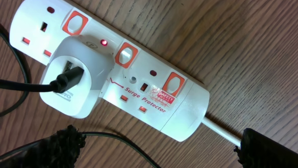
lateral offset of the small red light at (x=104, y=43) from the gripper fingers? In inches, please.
Something like 2 in left.
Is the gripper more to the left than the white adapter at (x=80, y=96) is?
No.
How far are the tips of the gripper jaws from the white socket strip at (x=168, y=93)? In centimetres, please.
The fingertips are 7 cm from the white socket strip at (x=168, y=93).
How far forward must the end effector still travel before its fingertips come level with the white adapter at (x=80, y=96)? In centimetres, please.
I'd say 4 cm.
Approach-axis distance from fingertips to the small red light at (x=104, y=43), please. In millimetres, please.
81 mm more.
